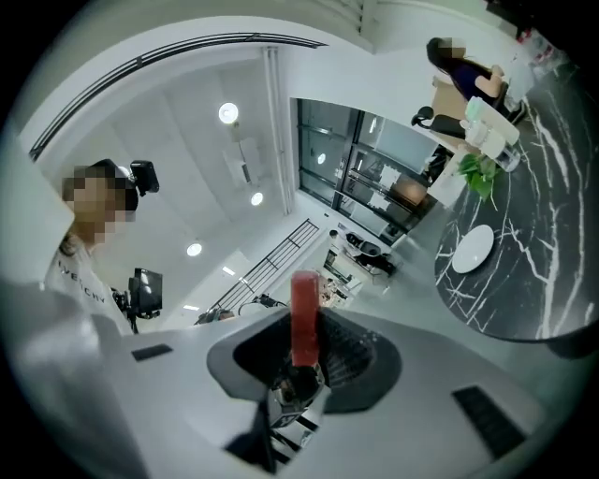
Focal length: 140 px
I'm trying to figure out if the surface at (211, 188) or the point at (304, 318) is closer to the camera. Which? point at (304, 318)
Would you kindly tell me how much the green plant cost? I'm sorry, but the plant's price can't be told from the photo.
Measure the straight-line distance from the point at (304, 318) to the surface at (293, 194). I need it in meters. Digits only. 6.3
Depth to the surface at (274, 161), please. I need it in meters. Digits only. 4.6
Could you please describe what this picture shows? A fisheye view of a bright indoor room with a gripper holding a red object, a dark marble-patterned table with a green plant and a white oval item, and two people with blurred faces.
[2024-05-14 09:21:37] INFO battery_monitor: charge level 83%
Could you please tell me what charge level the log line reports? The log line reports a charge level of 83%.
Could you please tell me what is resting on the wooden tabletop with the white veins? The tabletop is black and marble-patterned, not wooden.
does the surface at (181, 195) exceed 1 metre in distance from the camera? yes
